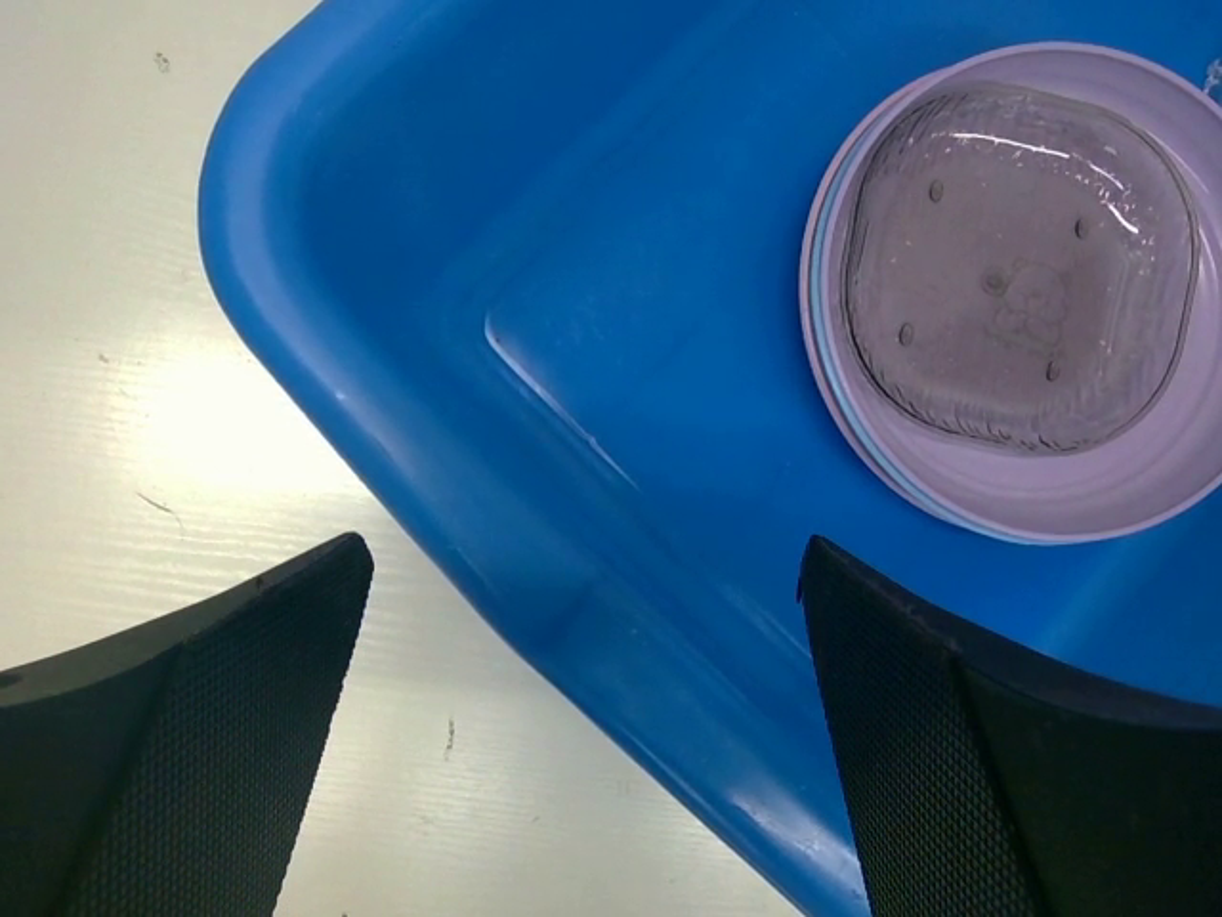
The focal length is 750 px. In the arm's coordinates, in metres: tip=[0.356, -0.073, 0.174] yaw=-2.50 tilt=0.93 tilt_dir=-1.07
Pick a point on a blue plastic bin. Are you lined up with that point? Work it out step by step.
Blue plastic bin: at (503, 228)
Spot straight below the gripper: (568, 542)
Error right in the picture ~ -0.011 m
Error up in the picture ~ 0.116 m
Picture right, in the arm's axes = (cos(yaw), sin(yaw)) = (cos(-2.50), sin(-2.50)) = (-0.801, -0.598)
Picture up, in the arm's axes = (-sin(yaw), cos(yaw)) = (0.598, -0.801)
Move = error right * picture right + error up * picture up = -0.011 * (-0.801, -0.598) + 0.116 * (0.598, -0.801) = (0.078, -0.086) m
New position = tip + move = (0.356, -0.073) + (0.078, -0.086) = (0.434, -0.159) m
Length of the move = sqrt(0.078**2 + (-0.086)**2) = 0.116 m
Lined up (within 0.02 m)? 0.116 >= 0.02, so no
